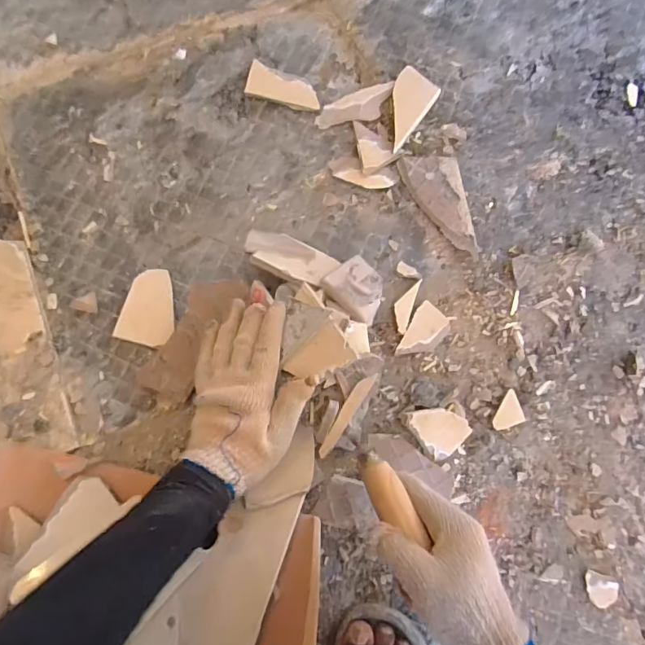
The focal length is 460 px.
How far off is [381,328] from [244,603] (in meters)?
0.33

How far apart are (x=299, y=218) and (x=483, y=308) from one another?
25.9 centimetres

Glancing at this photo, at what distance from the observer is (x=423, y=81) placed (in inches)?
24.79

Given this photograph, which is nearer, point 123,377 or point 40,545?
point 40,545

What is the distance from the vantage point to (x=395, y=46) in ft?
2.13

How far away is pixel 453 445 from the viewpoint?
20.69 inches

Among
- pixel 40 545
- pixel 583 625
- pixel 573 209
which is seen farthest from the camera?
pixel 573 209

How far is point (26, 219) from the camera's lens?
22.73 inches

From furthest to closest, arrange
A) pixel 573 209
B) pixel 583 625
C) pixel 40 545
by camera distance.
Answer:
pixel 573 209, pixel 583 625, pixel 40 545

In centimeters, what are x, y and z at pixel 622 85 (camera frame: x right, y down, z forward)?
(42.3, -33.5, 64.5)

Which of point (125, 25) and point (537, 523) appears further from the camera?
point (125, 25)

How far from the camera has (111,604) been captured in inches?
13.04

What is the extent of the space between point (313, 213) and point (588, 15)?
50.8cm

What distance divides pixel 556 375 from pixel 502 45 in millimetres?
475

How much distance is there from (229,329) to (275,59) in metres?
0.42

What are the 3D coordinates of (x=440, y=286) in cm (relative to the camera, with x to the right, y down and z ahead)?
(15.0, -4.6, 58.0)

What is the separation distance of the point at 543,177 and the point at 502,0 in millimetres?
288

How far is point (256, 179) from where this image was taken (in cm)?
60.3

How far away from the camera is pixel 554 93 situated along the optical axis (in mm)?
637

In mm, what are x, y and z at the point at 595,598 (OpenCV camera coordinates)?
(299, 301, 500)

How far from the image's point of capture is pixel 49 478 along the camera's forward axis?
1.634ft

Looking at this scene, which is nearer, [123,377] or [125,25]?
[123,377]

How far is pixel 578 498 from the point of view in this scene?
1.726 ft
